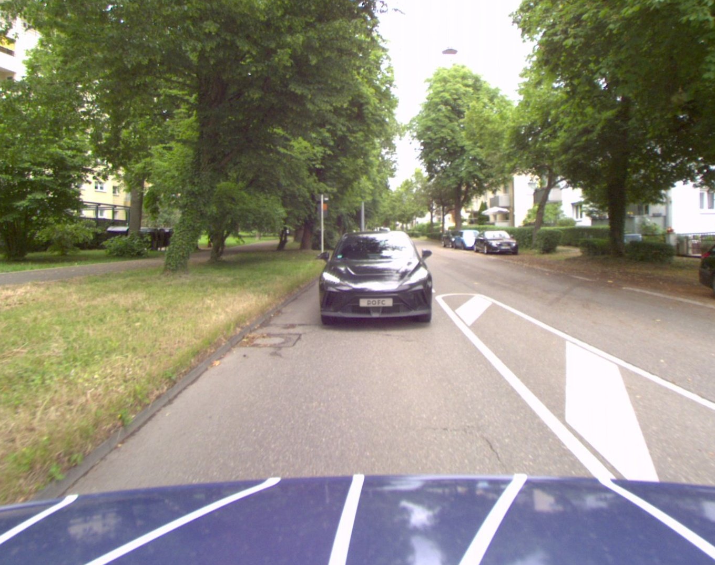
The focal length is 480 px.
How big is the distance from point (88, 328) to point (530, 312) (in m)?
7.40

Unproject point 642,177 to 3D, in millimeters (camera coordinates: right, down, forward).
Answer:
(12395, -4590, 20372)

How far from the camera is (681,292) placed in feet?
38.1

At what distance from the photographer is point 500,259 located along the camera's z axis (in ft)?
75.5

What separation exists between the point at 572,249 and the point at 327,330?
22.9m

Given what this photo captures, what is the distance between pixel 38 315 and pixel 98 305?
116 centimetres

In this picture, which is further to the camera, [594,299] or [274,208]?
[274,208]

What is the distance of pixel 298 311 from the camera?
10.1m

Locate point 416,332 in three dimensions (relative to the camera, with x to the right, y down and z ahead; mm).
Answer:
(948, 767, 7739)

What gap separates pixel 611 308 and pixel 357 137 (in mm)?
15024

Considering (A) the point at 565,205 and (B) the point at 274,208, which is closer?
(B) the point at 274,208

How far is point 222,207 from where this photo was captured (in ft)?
50.4

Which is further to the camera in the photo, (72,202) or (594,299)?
(72,202)

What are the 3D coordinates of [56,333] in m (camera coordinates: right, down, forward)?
(-3.84, 0.63, 6.21)

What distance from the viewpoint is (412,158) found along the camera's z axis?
44.5 meters

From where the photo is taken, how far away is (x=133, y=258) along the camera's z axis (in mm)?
21783

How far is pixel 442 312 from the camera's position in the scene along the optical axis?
30.8 feet

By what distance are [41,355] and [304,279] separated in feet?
29.3

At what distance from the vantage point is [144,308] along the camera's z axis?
824 cm

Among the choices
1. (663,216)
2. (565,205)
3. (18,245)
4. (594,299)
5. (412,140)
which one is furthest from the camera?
(412,140)

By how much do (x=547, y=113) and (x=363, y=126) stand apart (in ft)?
30.4

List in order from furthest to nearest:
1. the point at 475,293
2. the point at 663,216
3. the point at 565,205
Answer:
the point at 565,205 > the point at 663,216 > the point at 475,293

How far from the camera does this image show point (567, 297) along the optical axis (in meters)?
11.0
